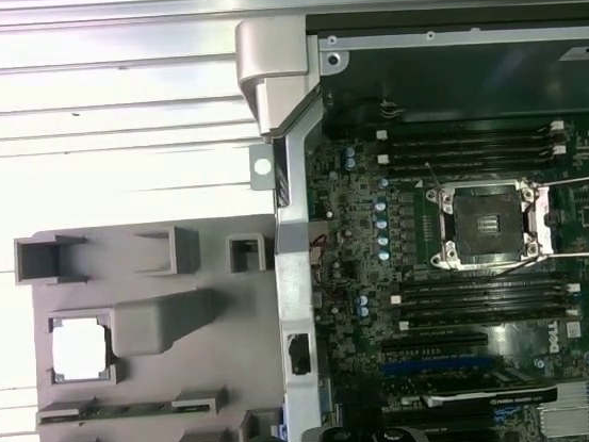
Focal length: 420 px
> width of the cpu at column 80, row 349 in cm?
4.4
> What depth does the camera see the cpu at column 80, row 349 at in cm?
34.6
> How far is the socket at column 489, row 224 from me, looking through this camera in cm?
35.8
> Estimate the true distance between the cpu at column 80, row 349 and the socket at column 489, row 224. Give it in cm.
35.9
